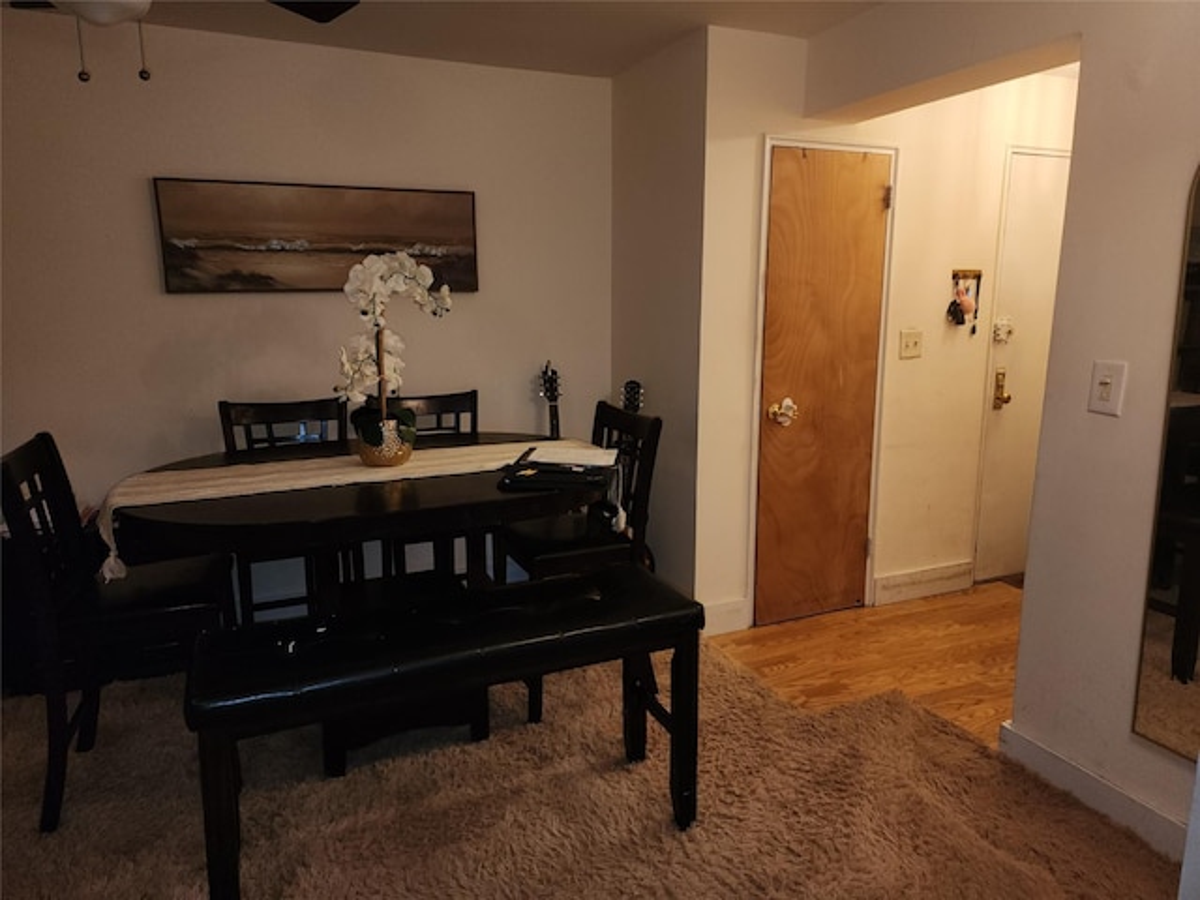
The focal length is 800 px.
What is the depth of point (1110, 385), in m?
2.012
